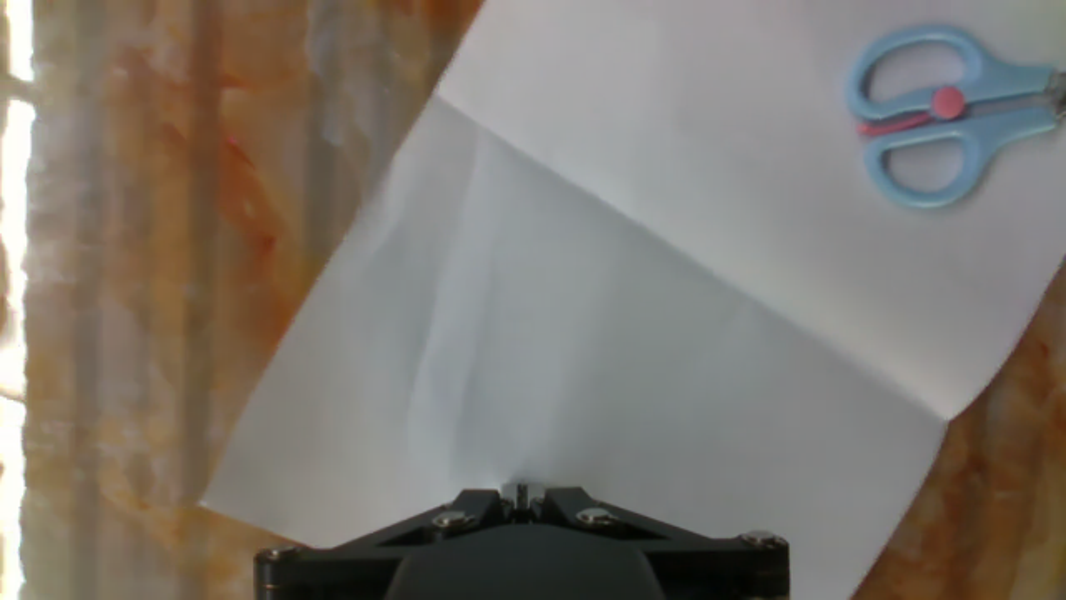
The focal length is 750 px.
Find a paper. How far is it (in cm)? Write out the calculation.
Pixel: (635, 310)
Edges: (350, 236), (1032, 312)
Span in the image = √((1032 - 350)² + (312 - 236)²) = 686 px
Physical span ≈ 23.7 cm
Distance = focal length · physical span / span in the image = 750 · 23.7 / 686 = 25.9 cm
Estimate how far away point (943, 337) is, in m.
0.261
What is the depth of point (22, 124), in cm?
25.8
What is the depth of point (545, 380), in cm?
26.3
